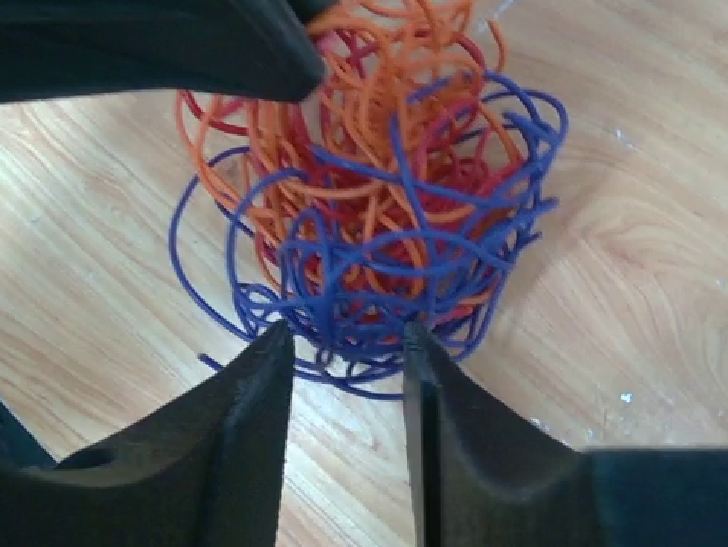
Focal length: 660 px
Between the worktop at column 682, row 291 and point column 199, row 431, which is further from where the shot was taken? the worktop at column 682, row 291
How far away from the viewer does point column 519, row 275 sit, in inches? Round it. around 8 inches
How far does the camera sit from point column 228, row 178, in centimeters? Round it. around 22 centimeters
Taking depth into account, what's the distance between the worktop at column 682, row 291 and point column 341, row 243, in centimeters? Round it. around 10 centimeters
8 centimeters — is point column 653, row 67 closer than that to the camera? no
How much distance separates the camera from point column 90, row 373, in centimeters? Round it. around 23 centimeters
